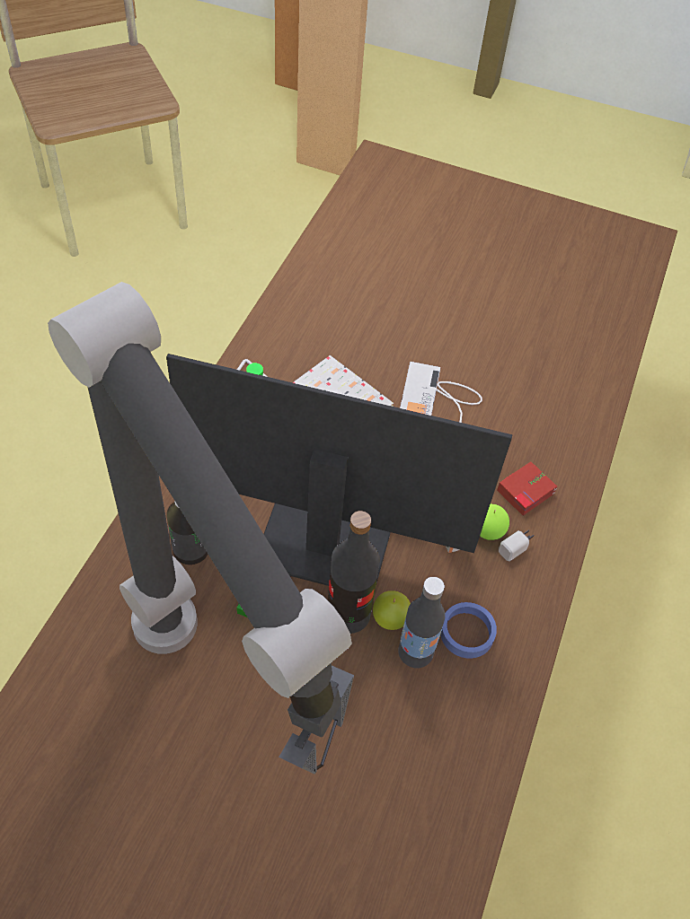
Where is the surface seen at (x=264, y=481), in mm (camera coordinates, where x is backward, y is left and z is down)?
(-1596, 136, 37)

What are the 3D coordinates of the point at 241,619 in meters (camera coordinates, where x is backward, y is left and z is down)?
(-1.610, 0.177, 0.273)

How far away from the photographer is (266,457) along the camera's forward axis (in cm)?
153.8

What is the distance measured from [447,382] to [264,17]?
281.3cm

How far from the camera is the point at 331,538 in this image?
1.632m

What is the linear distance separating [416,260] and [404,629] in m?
0.982

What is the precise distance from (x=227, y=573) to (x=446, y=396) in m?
1.012

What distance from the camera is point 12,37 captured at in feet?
9.467

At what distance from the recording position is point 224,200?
10.985ft

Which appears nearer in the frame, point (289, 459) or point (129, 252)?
point (289, 459)

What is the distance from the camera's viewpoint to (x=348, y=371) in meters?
1.943

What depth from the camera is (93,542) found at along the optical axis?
2.500 metres

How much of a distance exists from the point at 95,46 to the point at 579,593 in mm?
2970

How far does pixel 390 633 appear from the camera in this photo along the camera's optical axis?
5.286 feet

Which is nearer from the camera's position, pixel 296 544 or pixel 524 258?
pixel 296 544

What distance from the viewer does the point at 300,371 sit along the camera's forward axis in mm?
1949

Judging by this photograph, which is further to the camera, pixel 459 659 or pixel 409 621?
pixel 459 659
